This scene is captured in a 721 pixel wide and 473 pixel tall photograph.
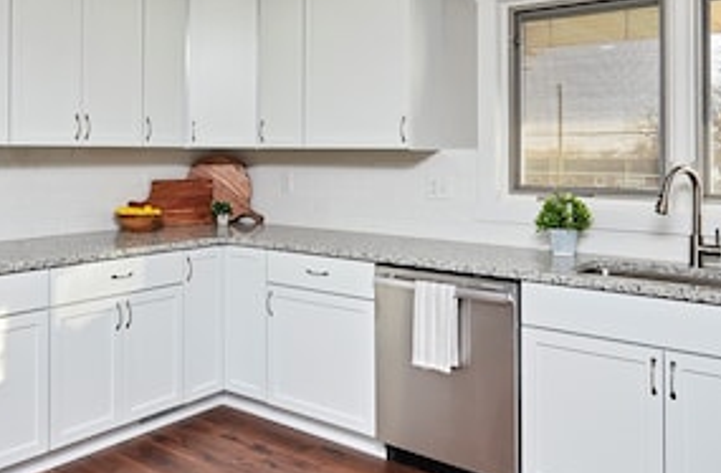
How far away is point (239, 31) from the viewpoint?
402cm

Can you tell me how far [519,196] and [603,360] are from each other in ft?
3.40

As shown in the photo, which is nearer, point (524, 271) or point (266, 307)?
point (524, 271)

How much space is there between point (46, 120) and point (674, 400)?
2652 mm

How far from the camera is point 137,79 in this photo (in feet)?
12.1

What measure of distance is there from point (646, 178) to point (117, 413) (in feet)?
8.09

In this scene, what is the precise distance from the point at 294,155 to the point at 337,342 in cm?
130

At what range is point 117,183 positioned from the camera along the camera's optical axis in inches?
159

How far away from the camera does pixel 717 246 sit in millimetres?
3159

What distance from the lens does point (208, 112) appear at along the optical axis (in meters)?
4.03

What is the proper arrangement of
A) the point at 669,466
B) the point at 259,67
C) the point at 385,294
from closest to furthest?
the point at 669,466, the point at 385,294, the point at 259,67

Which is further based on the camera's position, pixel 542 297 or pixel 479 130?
pixel 479 130

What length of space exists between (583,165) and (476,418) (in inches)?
48.3

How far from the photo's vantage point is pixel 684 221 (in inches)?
131

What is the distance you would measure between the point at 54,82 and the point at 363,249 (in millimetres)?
1598

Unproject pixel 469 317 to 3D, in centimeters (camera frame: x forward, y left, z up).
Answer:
(311, -39, -29)

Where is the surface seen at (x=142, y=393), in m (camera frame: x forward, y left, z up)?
(3.44, 1.00, -0.71)

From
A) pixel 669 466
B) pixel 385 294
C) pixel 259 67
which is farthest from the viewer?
pixel 259 67

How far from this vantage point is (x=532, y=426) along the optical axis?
10.1 ft

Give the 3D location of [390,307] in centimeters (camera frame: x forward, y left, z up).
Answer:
(332, -10, -28)

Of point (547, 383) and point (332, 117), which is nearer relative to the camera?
point (547, 383)

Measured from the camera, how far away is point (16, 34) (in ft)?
9.97

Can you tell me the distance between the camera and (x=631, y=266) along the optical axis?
3276 mm
